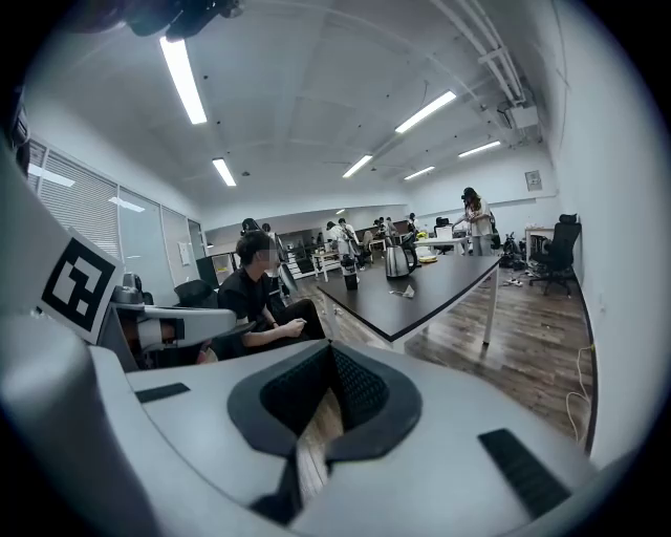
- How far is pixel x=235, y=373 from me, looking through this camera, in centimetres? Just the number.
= 4.8
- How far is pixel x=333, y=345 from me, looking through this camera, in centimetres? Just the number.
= 8.3
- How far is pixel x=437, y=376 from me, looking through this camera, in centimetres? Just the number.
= 4.6
